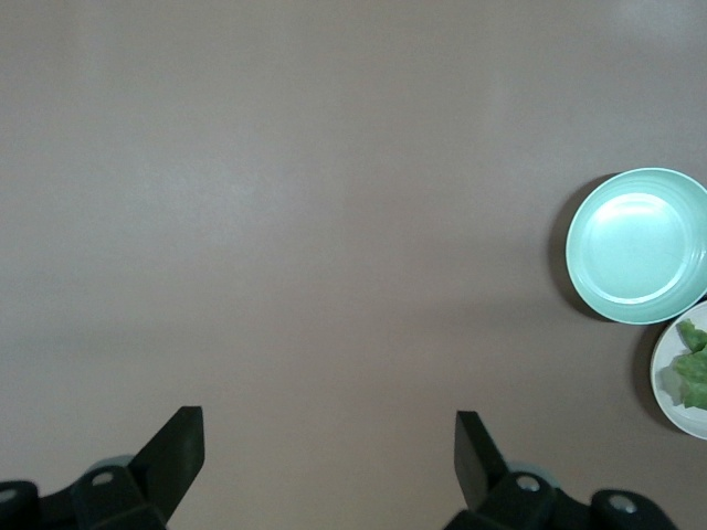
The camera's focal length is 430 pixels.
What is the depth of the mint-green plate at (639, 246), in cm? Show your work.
Real size ≈ 19.8 cm
Opposite edges: (636, 169), (636, 324)
Apparent size = 324 - 169 = 155 px
Distance from the camera = focal length · real size / apparent size = 430 · 19.8 / 155 = 54.9 cm
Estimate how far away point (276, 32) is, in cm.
53.6
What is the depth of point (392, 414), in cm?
59.4
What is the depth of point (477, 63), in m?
0.54
